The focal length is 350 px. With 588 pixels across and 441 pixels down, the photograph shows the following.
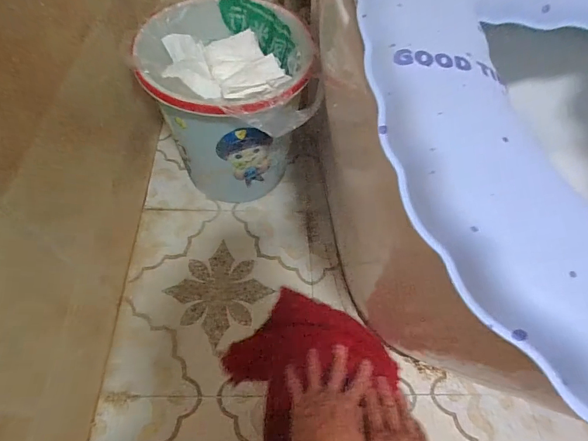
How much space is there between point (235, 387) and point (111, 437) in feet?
0.543

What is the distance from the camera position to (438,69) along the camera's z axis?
0.706 ft

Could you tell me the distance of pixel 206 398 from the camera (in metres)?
0.478

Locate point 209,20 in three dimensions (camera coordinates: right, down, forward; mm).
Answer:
(-131, -309, 526)

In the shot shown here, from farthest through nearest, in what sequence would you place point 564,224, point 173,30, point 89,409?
point 173,30, point 89,409, point 564,224

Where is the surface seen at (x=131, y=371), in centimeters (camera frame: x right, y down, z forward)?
(-23.2, 21.5, 49.3)

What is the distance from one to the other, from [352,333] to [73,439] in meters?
0.379

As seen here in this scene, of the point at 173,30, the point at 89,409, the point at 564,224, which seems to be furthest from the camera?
the point at 173,30

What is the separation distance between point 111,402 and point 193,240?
0.839 ft

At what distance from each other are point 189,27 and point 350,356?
543 mm

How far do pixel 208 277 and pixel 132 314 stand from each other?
12.5 cm

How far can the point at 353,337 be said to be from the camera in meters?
0.524

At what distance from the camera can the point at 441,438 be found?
0.480m

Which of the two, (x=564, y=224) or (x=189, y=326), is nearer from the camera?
(x=564, y=224)

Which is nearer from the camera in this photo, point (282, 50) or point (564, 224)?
point (564, 224)

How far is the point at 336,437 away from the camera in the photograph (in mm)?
451

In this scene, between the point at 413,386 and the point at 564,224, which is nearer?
the point at 564,224

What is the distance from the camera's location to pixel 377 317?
539mm

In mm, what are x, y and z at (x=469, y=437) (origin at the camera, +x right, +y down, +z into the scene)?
(232, 289, 480)

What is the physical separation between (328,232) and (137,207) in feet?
1.090

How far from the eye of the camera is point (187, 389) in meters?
0.482

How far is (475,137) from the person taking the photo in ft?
0.629

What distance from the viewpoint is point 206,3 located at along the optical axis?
0.511 meters
